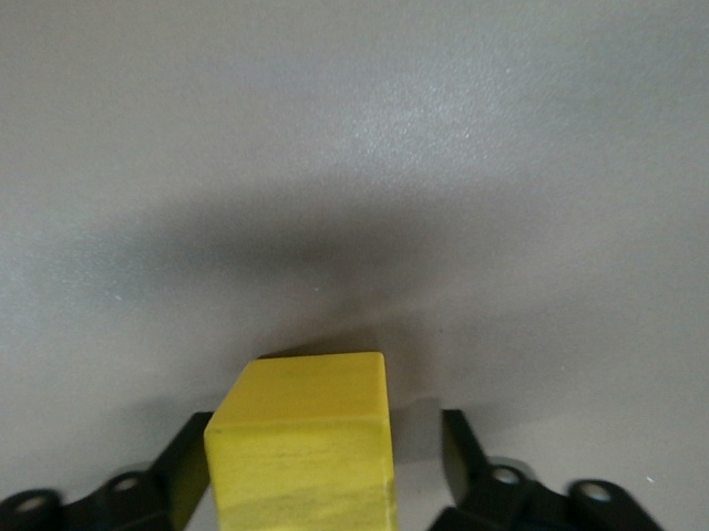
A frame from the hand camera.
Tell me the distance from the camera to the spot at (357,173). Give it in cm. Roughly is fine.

The spot at (357,173) lies at roughly 15 centimetres from the camera.

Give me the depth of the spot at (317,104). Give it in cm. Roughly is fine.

The spot at (317,104) has a depth from the camera of 14 centimetres.

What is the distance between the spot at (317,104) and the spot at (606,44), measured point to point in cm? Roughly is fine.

In the real scene, the spot at (317,104) and the spot at (606,44) are separated by 10 centimetres, point to point.

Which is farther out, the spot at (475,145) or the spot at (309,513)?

Between the spot at (475,145) and the spot at (309,513), the object deeper in the scene is the spot at (475,145).

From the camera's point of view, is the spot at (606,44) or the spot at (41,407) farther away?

Between the spot at (41,407) and the spot at (606,44), the object deeper in the scene is the spot at (41,407).

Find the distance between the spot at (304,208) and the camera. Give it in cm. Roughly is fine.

By my estimate, the spot at (304,208) is 15 centimetres from the camera.

